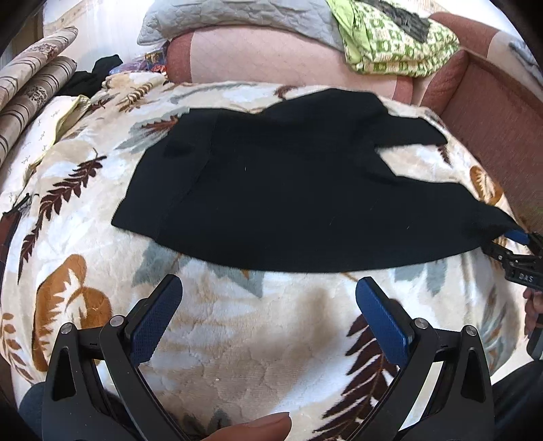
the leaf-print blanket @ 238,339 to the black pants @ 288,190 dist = 13 centimeters.
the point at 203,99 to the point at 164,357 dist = 40 centimeters.
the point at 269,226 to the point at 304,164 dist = 8 centimeters.
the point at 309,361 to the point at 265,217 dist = 11 centimeters.
